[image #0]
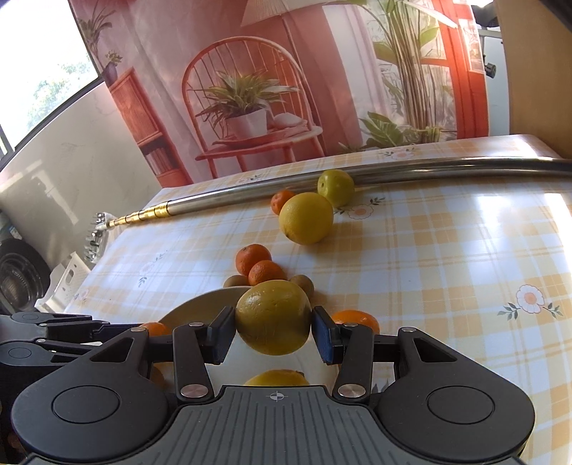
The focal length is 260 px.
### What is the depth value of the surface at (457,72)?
43.5 centimeters

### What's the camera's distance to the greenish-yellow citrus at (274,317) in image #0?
11.8 centimeters

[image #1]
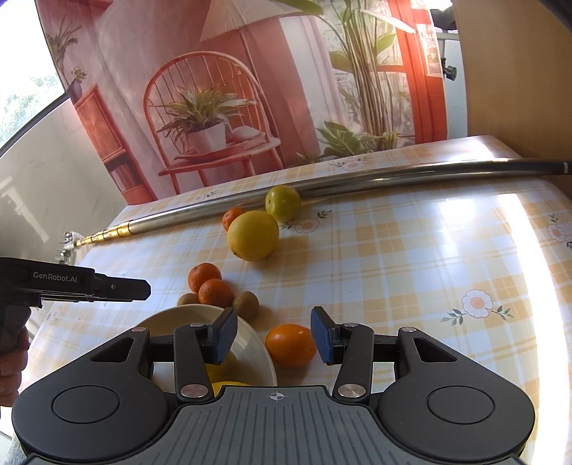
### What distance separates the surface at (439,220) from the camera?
26.2 centimeters

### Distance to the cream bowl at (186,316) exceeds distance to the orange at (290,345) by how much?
6.6 centimeters

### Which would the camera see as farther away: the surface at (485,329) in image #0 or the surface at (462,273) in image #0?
The surface at (462,273) in image #0

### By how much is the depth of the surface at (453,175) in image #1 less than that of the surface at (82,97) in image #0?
59.3 centimeters

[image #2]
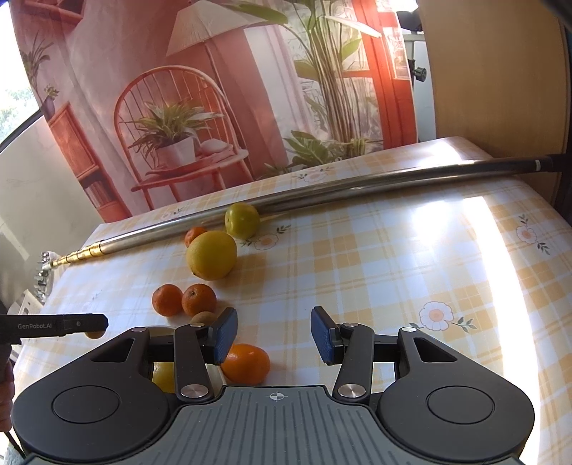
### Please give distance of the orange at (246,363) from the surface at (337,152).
66.2 centimeters

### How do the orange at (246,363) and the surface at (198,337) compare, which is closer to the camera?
The surface at (198,337)

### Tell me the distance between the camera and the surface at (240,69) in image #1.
60.5 centimeters

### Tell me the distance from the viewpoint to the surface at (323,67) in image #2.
54.9 centimeters

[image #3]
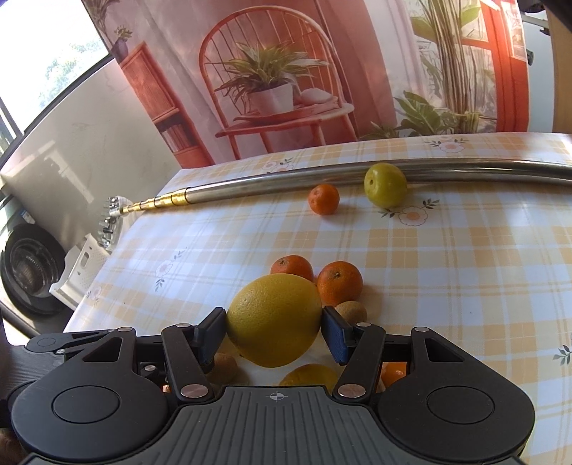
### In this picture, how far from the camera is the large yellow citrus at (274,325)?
11.8 centimeters

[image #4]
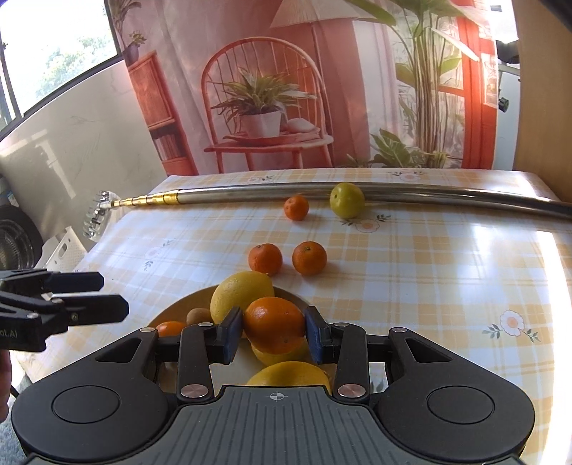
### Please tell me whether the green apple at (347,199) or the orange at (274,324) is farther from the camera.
The green apple

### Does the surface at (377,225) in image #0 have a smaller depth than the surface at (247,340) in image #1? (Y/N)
N

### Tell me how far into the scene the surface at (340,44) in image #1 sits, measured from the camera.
50.3 centimeters

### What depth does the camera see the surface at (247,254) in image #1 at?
28.7 centimeters

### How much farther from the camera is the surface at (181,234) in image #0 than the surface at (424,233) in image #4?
13.2 centimeters

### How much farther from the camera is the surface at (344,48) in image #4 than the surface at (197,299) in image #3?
24.4 centimeters

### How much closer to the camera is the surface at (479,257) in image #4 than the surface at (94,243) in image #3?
84.8 centimeters

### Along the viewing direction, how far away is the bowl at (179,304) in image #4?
26.0 centimeters

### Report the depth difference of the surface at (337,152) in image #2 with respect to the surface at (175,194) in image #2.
-17.9 centimeters

